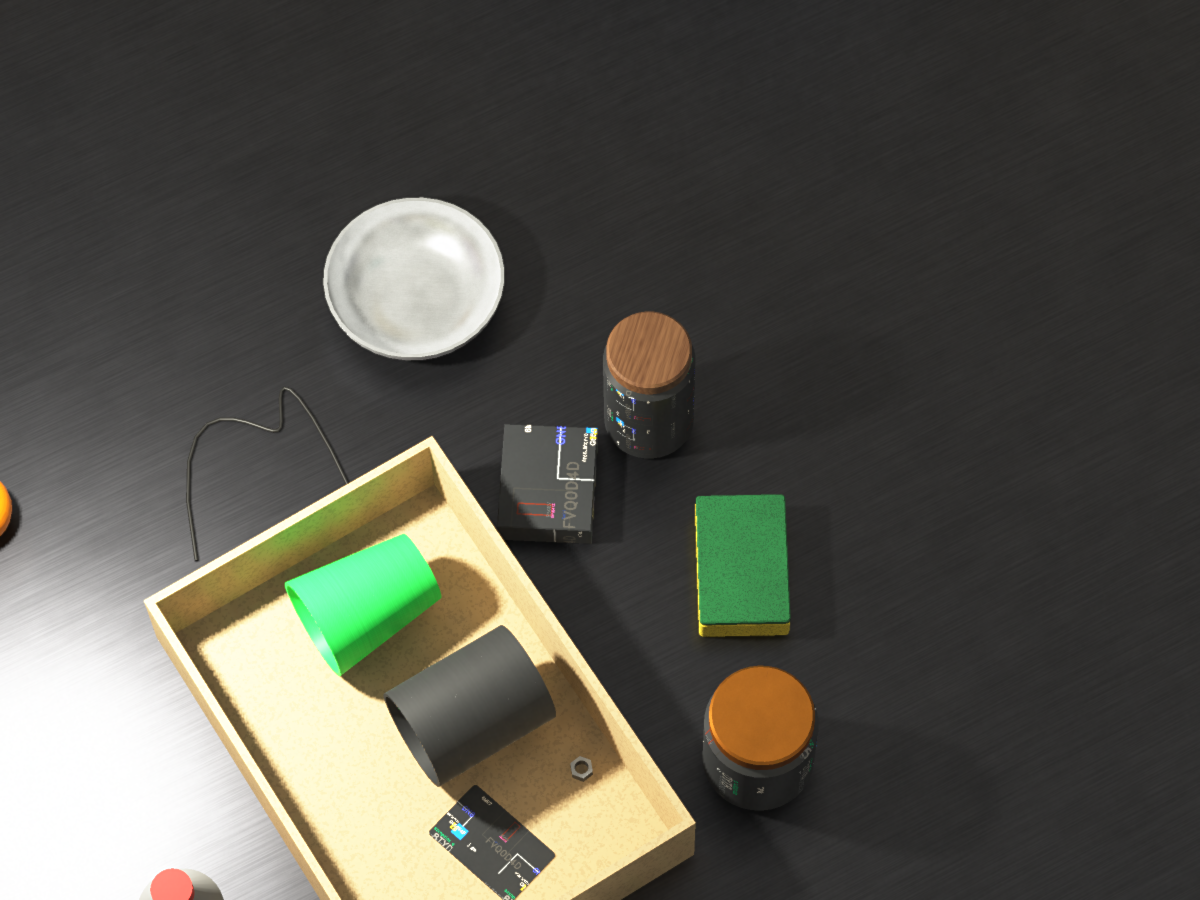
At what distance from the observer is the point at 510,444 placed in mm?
2699

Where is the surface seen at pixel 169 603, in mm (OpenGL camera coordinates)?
(-334, -119, -2607)

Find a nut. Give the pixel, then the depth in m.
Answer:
(579, 762), 2.604 m

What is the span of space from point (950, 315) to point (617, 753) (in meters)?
0.47

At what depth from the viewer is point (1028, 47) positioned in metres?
2.88

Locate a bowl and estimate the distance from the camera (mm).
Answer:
(414, 278), 2790 mm

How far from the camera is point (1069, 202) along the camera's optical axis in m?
2.82

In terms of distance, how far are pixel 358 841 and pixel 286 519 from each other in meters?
0.26

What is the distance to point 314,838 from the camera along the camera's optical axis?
2.58m

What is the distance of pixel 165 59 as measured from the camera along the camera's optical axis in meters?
2.89

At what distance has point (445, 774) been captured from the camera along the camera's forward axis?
2.54 metres

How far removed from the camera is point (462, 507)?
8.709ft

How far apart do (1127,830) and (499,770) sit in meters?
0.49

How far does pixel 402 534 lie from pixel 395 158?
38.0 cm

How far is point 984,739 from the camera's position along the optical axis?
8.583ft

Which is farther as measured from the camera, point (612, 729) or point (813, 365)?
point (813, 365)

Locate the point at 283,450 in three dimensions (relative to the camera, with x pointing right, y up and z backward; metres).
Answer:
(-0.257, 0.000, -2.729)

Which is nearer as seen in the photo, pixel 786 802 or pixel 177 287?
pixel 786 802
